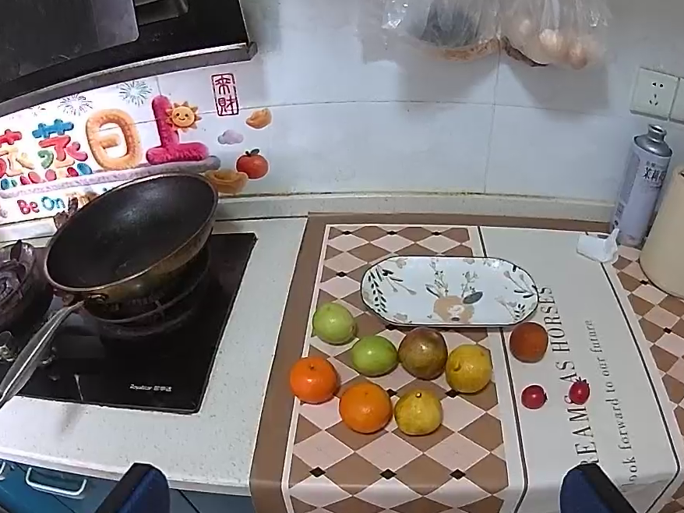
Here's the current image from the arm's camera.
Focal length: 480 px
- What is the real-world size of the oval plate at its longest? [metres] Answer in JSON.
- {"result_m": 0.274}
- What's the distance between the oval plate at column 404, row 288 and the black wok at column 132, row 238? [metres] Answer in JSON.
- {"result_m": 0.483}
- Tell me the distance between the camera and the spray can. [metres] Answer in JSON.
- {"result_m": 0.692}
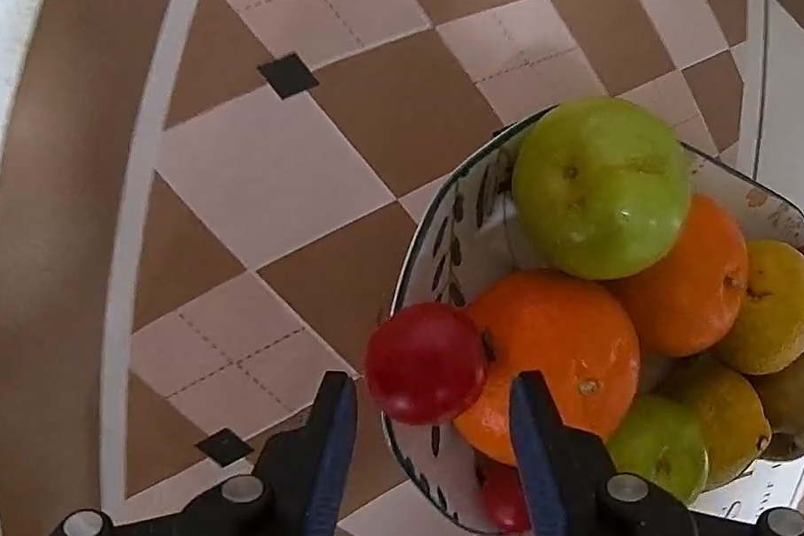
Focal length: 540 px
- What's the distance between the orange at column 555, row 323 and the red tomato at column 427, row 359? [metres] Answer in JSON.
- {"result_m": 0.039}
- Tell me the distance between the camera and the orange at column 555, row 323. [metres] Answer in JSON.
- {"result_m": 0.142}
